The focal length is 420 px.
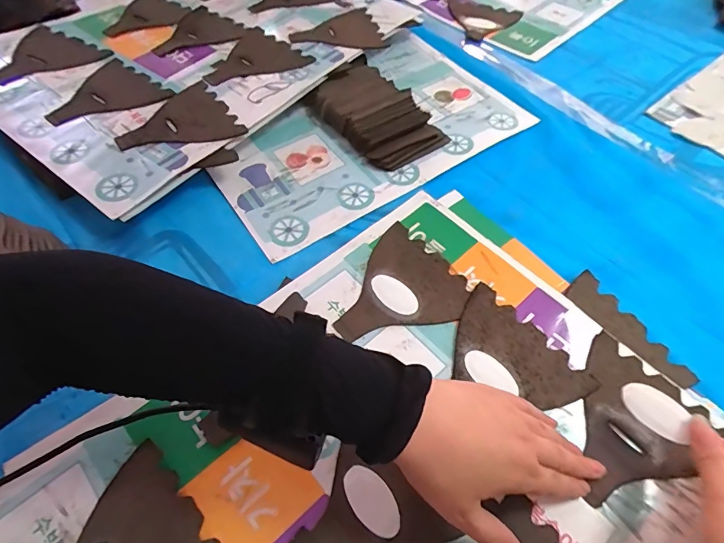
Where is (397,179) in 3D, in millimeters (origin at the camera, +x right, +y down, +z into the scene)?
(40, -105, 481)

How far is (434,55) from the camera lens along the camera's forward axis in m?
0.615

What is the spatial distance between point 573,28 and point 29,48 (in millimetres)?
822

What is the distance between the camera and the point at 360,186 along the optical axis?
47.3 centimetres

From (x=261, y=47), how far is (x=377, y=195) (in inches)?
11.08

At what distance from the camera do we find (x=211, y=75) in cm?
53.1

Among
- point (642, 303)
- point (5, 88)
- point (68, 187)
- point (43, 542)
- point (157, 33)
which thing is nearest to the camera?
point (43, 542)

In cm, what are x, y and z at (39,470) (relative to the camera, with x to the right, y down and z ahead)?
(-23.3, 14.3, 30.5)

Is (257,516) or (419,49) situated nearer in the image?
(257,516)

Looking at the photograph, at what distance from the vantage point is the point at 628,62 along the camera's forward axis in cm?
63.2

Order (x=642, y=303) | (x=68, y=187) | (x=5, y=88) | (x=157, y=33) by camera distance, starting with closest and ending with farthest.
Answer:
(x=642, y=303) < (x=68, y=187) < (x=5, y=88) < (x=157, y=33)

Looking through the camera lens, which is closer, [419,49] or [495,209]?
[495,209]

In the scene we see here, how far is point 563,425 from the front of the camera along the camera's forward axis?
1.093ft

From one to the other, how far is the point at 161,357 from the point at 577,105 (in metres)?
0.577

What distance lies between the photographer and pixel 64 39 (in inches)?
23.91

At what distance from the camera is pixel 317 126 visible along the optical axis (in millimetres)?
519

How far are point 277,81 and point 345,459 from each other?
438 millimetres

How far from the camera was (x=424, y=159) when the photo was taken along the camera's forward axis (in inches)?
19.53

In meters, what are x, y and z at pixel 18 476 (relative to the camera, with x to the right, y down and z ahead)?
(-0.241, 0.143, 0.296)

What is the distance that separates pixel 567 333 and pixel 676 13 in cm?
66.6

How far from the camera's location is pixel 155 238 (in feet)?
1.406

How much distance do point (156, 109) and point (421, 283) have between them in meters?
0.372
